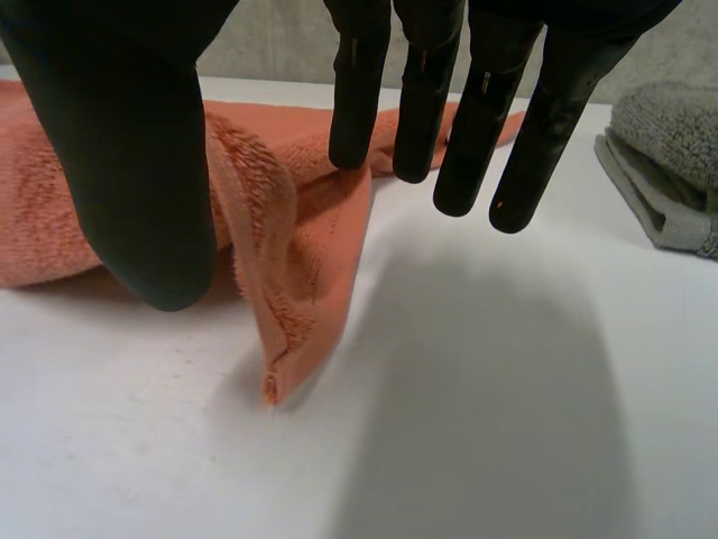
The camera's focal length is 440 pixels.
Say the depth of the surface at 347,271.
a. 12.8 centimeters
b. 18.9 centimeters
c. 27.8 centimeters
b

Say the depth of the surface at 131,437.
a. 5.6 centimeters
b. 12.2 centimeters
b

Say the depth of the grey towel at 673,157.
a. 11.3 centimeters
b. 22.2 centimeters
b

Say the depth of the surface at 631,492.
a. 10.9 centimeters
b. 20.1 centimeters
a

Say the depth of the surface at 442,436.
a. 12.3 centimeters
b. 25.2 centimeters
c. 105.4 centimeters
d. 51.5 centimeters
a

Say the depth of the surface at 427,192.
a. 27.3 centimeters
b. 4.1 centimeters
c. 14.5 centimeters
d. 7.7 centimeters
a

